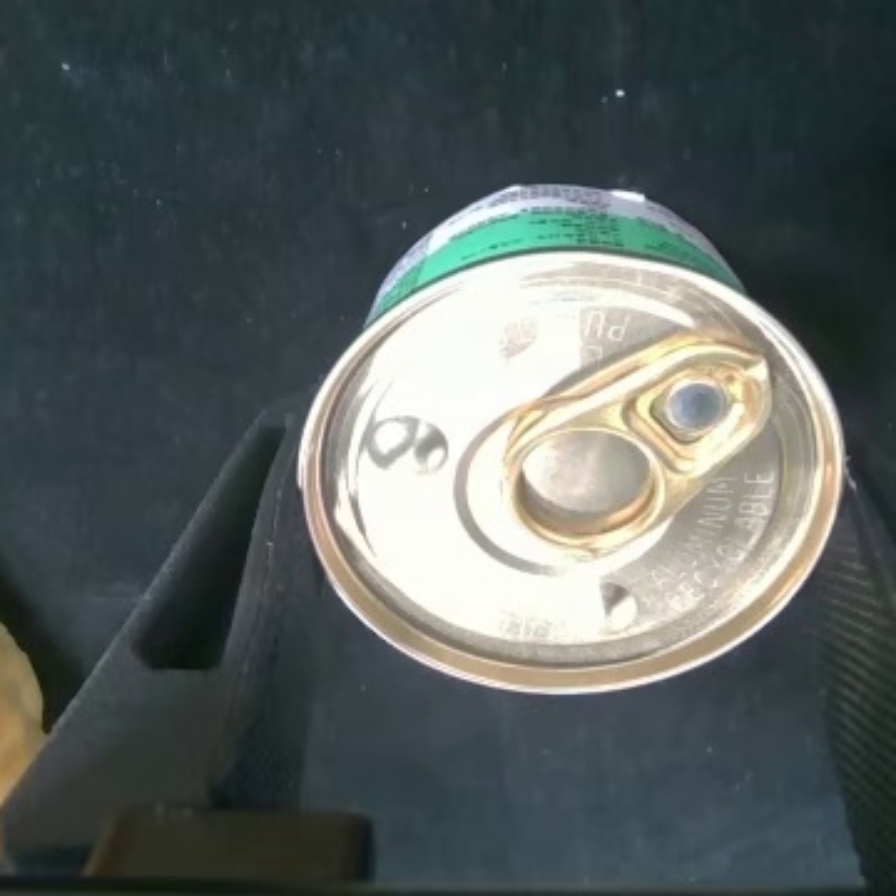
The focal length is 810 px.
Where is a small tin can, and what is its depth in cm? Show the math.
Pixel: (573, 446)
Endpoints: (386, 639), (738, 287)
Size in the image = √((738 − 386)² + (639 − 287)²) = 498 px
Actual size ≈ 6.5 cm
Depth = focal length × actual size / size in the image = 810 × 6.5 / 498 = 10.6 cm
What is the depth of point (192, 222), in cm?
11.4
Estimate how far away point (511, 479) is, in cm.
10.3
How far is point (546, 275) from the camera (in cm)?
9.4
